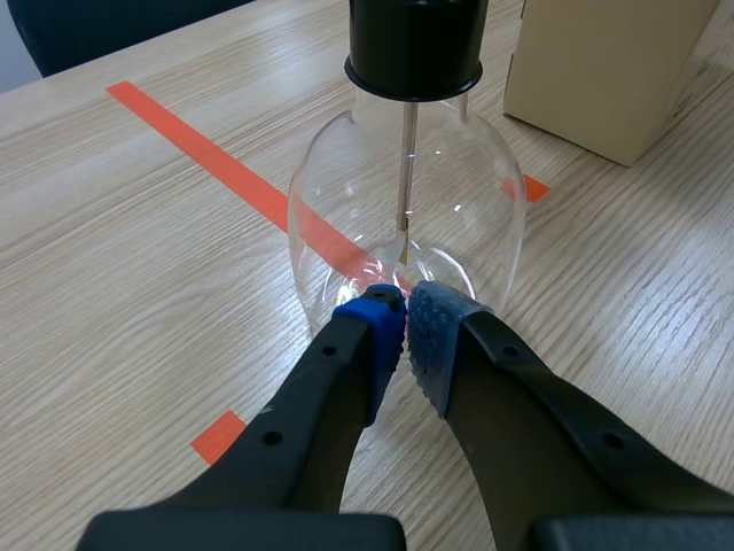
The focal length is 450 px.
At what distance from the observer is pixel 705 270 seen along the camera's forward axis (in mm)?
227

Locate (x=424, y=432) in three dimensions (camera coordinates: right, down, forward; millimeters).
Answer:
(22, 59, 180)

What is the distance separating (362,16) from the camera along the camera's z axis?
11.3cm

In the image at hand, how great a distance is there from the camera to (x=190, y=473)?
17.3 centimetres

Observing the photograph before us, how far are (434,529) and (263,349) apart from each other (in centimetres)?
10.4

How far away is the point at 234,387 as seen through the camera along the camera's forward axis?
0.196m

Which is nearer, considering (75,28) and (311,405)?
(311,405)

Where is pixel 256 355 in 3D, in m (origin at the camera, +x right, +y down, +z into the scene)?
(-0.052, 0.032, 0.205)

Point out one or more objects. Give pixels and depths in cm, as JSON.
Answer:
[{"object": "flask", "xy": [344, 218], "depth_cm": 14.5}]

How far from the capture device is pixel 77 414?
19.0cm

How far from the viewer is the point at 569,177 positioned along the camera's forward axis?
0.905 feet

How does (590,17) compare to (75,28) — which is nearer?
(590,17)

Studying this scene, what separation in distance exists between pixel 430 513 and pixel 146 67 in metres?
0.419

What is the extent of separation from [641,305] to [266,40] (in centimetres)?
38.5

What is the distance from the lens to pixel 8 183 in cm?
29.4

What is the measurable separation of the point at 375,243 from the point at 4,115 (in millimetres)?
374

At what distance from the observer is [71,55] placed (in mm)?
417
